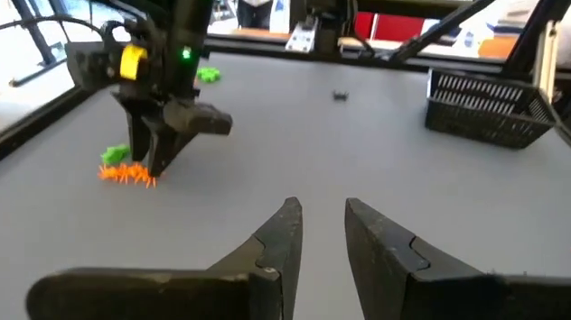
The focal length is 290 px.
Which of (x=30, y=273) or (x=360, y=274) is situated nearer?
(x=360, y=274)

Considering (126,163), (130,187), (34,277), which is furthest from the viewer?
(126,163)

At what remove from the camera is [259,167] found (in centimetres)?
35.0

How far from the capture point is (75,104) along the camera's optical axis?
43.6 cm

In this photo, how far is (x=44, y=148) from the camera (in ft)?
1.19

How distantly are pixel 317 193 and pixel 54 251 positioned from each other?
9.90 inches

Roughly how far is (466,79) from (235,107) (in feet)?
1.19

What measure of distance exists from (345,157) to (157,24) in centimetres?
24.8

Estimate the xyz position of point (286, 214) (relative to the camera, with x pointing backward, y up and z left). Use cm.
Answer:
(-8.7, -1.6, 0.0)

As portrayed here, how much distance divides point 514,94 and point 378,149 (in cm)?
24.3

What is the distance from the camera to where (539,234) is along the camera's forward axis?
28.9 centimetres

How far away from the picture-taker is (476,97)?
0.46 meters

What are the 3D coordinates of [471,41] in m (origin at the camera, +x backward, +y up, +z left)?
(-2.810, 1.148, -1.802)

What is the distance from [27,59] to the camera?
2.40 m

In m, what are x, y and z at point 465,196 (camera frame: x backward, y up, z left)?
(-0.324, -0.042, -0.202)

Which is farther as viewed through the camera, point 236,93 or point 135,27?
point 236,93

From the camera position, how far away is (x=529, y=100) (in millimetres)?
424

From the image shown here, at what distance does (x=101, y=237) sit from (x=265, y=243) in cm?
26.4

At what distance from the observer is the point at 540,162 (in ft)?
1.23

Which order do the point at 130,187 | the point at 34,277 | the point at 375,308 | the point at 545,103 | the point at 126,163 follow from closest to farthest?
the point at 375,308, the point at 34,277, the point at 130,187, the point at 126,163, the point at 545,103

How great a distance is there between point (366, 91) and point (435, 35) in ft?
0.57

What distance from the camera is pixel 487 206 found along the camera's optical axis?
0.32 metres

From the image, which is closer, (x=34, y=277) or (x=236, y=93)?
(x=34, y=277)
